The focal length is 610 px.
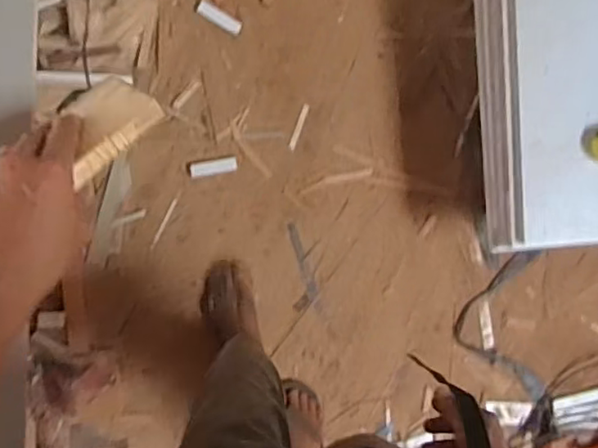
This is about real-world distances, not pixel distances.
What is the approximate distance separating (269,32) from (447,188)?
53.3 centimetres

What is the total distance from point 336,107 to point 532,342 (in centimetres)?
72.0

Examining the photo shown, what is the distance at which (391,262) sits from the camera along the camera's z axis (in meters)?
1.374

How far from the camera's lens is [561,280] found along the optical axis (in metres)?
1.403

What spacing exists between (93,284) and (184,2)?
2.082 ft

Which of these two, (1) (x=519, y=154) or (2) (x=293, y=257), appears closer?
(1) (x=519, y=154)

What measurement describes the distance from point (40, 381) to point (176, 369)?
265 mm

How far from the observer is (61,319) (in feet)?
4.171

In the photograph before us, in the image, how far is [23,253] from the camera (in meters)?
0.401

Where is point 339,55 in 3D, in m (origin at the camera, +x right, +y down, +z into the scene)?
(0.093, -0.380, 1.352)

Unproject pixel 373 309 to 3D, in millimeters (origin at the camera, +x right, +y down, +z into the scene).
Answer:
(170, 194, 1371)

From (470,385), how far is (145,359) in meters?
0.729

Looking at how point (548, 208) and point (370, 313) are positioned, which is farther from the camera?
point (370, 313)

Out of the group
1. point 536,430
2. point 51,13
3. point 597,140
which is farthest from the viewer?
point 536,430

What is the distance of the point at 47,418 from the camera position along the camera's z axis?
1.236 m

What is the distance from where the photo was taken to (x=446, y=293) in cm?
137.5

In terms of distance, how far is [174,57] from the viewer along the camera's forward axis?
1.327 metres

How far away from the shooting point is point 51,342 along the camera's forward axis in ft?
4.125

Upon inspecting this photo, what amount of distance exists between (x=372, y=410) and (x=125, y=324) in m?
0.572

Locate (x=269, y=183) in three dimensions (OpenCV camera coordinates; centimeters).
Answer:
(-6.4, -9.0, 134.9)

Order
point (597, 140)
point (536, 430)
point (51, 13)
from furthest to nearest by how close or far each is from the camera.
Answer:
point (536, 430), point (51, 13), point (597, 140)

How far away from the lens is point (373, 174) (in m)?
1.369

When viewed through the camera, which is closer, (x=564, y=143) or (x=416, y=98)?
(x=564, y=143)
